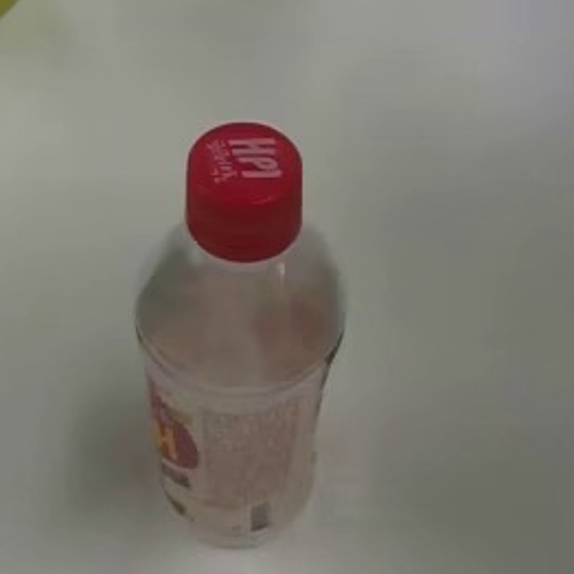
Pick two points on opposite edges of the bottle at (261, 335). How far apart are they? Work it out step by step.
True size ≈ 6.4 cm
Endpoints: (136, 335), (342, 335)
Size in the image = 342 - 136 = 206 px
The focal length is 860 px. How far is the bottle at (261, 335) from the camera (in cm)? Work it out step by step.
Distance from the camera = focal length * true size / size in the image = 860 * 6.4 / 206 = 26.7 cm
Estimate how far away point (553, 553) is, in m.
0.384
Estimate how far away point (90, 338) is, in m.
0.432
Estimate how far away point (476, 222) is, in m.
0.486
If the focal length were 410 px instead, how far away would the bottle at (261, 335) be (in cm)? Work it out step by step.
Distance from the camera = focal length * true size / size in the image = 410 * 6.4 / 206 = 12.7 cm
